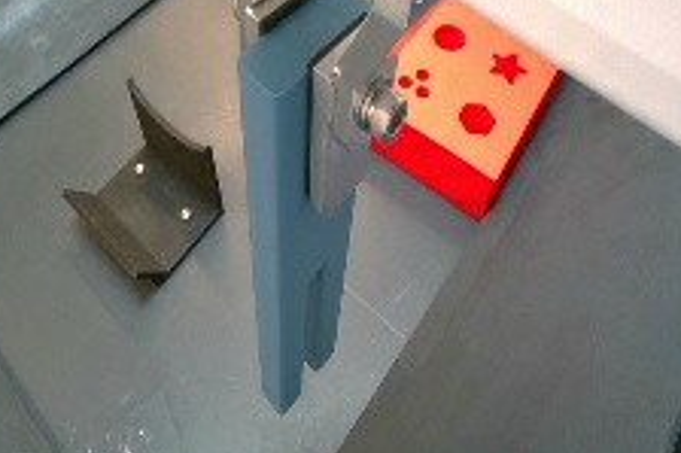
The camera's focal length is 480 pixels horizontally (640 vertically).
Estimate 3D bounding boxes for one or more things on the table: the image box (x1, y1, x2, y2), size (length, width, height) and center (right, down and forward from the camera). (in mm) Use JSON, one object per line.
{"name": "black curved bracket", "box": [64, 79, 222, 283], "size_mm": [120, 108, 55], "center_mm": [-197, -18, 455]}

